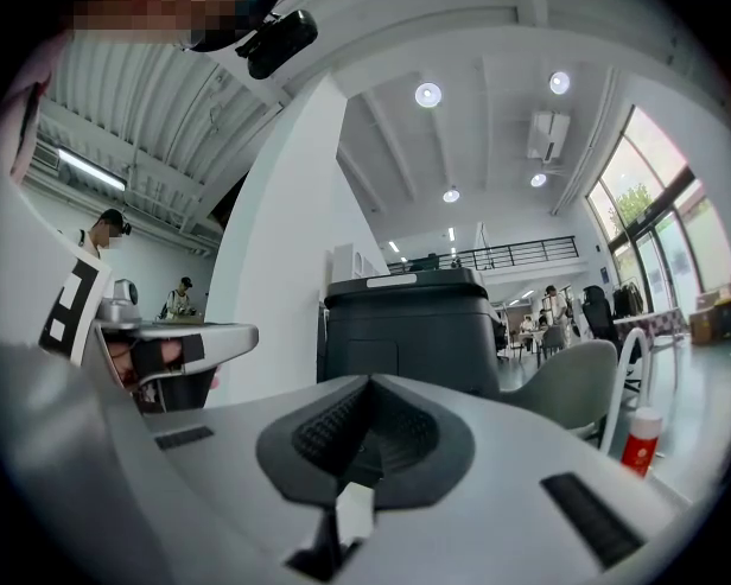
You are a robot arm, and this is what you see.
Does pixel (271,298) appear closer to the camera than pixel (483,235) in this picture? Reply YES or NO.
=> YES
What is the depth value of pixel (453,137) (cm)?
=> 334 centimetres
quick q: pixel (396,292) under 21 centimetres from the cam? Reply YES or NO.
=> NO
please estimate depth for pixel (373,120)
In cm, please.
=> 337 centimetres
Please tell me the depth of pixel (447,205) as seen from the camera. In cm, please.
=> 525 centimetres
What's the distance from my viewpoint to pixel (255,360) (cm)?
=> 32 centimetres
